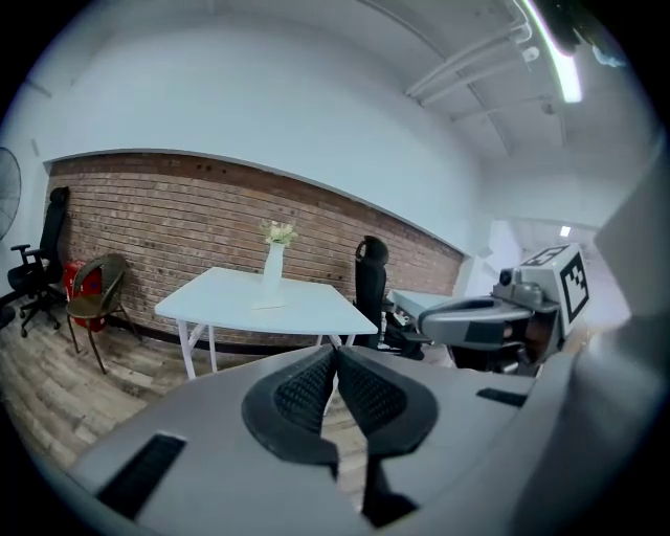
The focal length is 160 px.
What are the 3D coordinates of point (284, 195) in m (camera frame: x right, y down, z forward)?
(-0.368, -0.524, 1.059)

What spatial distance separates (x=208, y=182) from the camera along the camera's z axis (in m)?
0.841

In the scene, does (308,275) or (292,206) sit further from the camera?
(308,275)

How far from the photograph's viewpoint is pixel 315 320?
0.568 metres

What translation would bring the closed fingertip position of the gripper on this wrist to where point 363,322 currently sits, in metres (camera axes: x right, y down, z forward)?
(0.114, 0.184, 0.538)

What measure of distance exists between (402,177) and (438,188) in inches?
22.29

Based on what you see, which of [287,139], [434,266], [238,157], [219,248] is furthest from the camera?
[434,266]

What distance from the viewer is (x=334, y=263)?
1.316m

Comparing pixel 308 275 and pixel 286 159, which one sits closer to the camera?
pixel 286 159

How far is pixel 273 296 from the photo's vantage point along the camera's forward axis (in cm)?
69.1

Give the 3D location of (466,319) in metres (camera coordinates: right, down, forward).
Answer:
(0.114, 0.046, 0.111)

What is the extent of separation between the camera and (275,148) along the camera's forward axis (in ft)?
2.774

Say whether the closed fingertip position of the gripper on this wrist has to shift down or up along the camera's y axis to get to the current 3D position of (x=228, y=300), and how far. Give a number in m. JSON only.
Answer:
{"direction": "down", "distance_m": 0.074}

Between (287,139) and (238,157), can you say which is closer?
(238,157)

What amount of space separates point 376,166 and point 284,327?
1.306 m

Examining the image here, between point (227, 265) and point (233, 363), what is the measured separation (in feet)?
2.569

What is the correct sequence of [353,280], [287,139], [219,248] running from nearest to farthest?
[287,139], [219,248], [353,280]

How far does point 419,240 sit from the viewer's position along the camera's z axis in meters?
1.654

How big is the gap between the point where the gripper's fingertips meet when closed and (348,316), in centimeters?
59.4

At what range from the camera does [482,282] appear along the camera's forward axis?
2249mm

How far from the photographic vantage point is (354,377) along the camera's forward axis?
0.278ft

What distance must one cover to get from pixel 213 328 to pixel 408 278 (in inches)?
73.04

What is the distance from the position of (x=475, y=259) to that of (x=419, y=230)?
51.95 inches

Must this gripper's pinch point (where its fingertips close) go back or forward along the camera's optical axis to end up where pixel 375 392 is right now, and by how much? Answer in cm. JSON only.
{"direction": "back", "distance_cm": 4.3}

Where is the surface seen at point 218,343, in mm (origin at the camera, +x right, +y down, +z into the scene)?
(-969, 636, 1064)

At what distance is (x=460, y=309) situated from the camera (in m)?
0.130

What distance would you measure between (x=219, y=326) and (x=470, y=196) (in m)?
2.923
